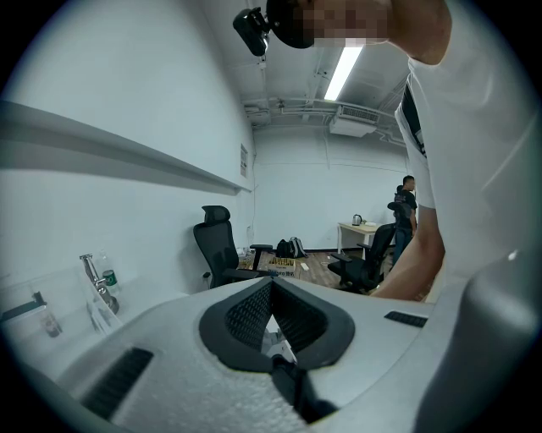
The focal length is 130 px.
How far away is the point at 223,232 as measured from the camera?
132.5 cm

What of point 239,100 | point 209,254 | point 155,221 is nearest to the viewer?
point 155,221

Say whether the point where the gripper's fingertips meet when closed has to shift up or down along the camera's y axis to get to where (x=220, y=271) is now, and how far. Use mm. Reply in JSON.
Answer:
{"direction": "down", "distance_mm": 454}

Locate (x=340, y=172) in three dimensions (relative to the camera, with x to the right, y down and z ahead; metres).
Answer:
(1.450, -0.932, 2.347)

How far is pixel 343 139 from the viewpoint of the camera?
88.31 inches

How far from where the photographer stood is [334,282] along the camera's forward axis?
1.528 metres

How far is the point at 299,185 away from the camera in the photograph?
2.444 meters

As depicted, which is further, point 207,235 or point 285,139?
point 285,139

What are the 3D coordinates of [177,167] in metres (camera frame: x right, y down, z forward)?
(-0.733, -0.400, 0.865)

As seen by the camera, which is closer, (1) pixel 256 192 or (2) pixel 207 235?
(2) pixel 207 235

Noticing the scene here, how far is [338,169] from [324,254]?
1.747 metres

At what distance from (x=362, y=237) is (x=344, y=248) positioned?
1.542ft

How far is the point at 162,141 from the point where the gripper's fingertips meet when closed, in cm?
91.3

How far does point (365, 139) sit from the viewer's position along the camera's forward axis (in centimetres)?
219.3

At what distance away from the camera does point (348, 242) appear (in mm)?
2436

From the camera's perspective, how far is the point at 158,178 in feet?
2.318

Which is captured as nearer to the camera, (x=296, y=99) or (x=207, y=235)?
(x=207, y=235)

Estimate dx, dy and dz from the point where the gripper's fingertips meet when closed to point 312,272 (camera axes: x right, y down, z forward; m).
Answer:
(0.644, 0.785, 1.691)

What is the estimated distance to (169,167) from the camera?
2.557ft

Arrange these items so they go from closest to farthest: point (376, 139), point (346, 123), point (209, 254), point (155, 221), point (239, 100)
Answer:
1. point (155, 221)
2. point (209, 254)
3. point (239, 100)
4. point (346, 123)
5. point (376, 139)

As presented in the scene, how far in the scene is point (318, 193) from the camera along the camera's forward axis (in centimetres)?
243.4

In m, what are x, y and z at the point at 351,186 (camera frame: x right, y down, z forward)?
(1.721, -0.648, 2.360)

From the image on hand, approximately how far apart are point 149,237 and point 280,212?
214.5 centimetres

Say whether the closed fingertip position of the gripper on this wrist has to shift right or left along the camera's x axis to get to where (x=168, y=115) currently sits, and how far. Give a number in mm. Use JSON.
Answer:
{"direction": "left", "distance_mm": 626}

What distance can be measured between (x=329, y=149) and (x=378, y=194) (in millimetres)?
1477

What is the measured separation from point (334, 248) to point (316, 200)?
1105 millimetres

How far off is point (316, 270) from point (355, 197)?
1.721 metres
